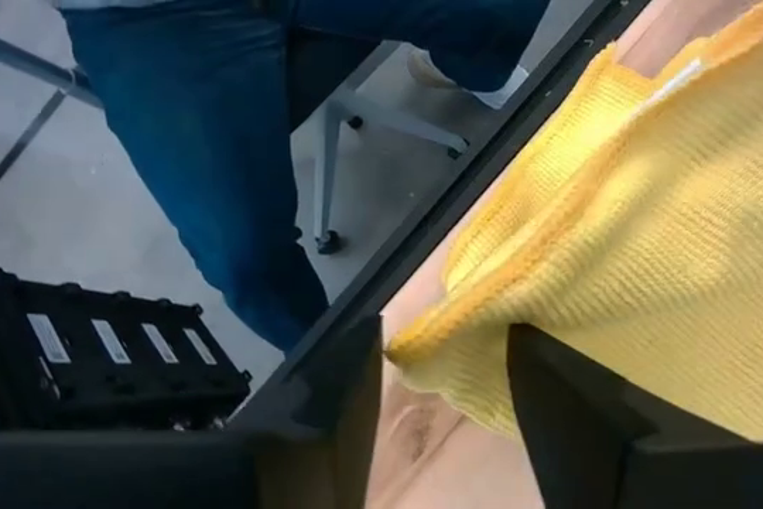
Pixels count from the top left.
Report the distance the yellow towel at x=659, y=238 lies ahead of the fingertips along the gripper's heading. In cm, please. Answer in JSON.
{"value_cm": 1.2}
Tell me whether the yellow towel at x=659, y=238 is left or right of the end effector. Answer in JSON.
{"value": "right"}
